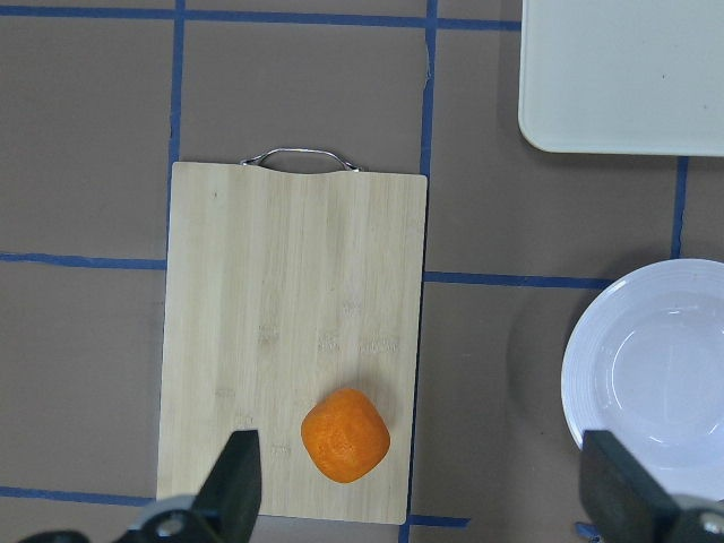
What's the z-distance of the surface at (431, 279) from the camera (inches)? 20 in
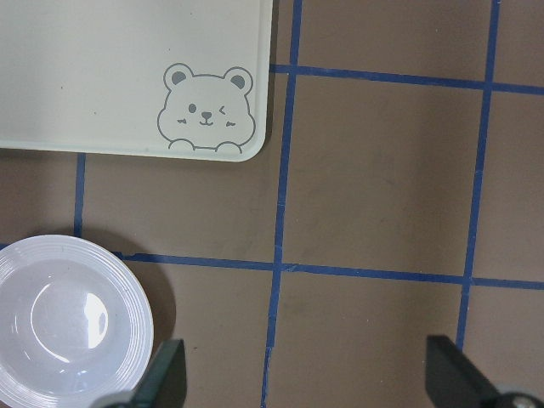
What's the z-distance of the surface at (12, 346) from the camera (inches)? 19 in
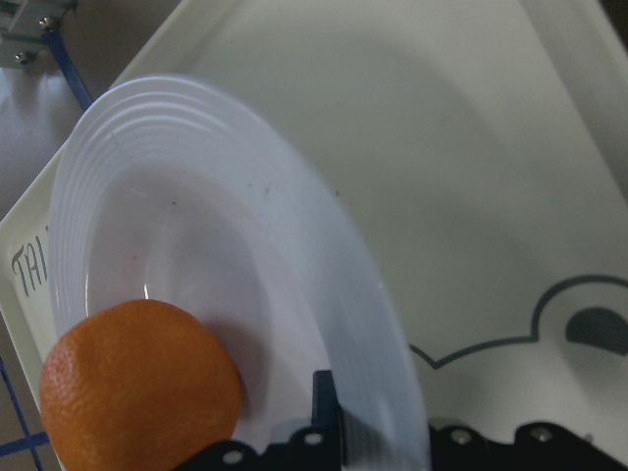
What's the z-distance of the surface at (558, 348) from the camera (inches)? 6 in
